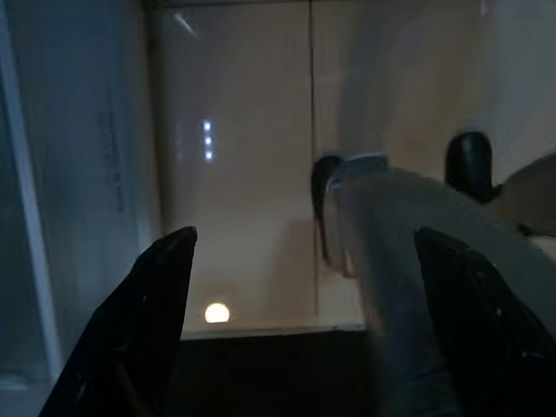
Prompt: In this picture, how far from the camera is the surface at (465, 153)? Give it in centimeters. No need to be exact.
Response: 55 centimeters

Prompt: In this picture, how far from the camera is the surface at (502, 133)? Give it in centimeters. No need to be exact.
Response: 56 centimeters

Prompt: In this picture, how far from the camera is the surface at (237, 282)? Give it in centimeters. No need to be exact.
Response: 64 centimeters

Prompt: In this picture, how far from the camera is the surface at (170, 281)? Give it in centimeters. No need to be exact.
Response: 9 centimeters

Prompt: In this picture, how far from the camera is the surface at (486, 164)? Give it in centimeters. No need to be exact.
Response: 55 centimeters

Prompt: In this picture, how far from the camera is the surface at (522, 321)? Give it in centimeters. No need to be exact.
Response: 7 centimeters

